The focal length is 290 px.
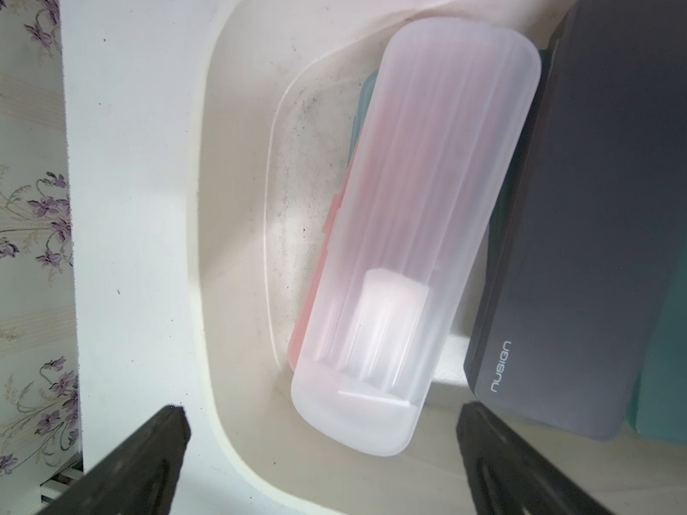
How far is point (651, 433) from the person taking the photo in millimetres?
167

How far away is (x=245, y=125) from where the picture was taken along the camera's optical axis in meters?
0.19

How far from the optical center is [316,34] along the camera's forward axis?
6.94 inches

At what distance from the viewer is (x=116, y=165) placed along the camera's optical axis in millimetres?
257

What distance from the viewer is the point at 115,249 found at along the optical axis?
0.27 m

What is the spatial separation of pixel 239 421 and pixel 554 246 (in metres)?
0.20

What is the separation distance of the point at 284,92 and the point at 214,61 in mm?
63

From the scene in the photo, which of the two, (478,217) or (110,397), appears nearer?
(478,217)

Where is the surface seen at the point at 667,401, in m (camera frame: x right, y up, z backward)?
(0.174, -0.073, -0.168)

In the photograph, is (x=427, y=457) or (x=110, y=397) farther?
(x=110, y=397)

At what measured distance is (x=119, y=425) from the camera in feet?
0.93

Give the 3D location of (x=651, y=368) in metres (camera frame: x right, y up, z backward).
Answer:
(0.160, -0.054, -0.162)

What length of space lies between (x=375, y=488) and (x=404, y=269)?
119 mm

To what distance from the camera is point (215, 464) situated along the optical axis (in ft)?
0.86

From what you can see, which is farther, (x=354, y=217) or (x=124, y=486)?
(x=354, y=217)

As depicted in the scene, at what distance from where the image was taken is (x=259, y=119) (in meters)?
0.20

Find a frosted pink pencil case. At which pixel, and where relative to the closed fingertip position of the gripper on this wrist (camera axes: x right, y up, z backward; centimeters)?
(407,222), offset (3.9, 6.7, -6.0)

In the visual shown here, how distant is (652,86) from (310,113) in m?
0.19
